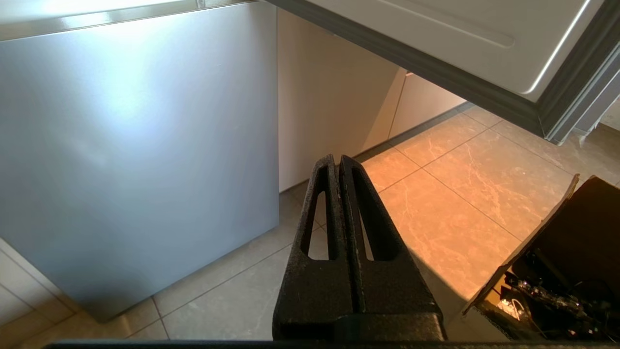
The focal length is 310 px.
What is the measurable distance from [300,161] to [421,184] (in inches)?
22.60

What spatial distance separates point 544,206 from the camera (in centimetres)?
130.0

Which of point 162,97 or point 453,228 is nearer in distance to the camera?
point 162,97

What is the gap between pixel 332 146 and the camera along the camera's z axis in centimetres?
118.5

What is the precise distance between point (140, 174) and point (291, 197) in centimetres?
65.7

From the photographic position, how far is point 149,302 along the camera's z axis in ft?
3.141

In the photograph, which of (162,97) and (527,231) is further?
(527,231)

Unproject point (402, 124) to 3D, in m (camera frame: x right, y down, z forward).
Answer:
(0.417, -0.221, 1.412)

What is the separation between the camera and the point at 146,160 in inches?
26.23

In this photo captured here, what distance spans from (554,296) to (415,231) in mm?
452

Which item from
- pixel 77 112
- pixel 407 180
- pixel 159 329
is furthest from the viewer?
pixel 407 180

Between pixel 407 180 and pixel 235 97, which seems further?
pixel 407 180

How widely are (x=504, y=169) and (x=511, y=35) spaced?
135.2cm

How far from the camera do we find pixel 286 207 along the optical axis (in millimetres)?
1226

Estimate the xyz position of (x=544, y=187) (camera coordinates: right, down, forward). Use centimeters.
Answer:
(104.4, 6.3, 137.8)

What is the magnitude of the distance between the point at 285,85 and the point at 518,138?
54.55 inches

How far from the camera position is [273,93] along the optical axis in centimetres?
77.0

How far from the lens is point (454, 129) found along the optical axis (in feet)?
5.370

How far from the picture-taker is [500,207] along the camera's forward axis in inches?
50.58

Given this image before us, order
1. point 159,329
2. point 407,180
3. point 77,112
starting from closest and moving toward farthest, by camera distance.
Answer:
point 77,112
point 159,329
point 407,180

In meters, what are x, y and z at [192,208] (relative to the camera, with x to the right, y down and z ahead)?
(-0.313, 0.091, 0.831)

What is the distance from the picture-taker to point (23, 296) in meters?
0.783

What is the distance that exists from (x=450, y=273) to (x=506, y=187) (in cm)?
55.8
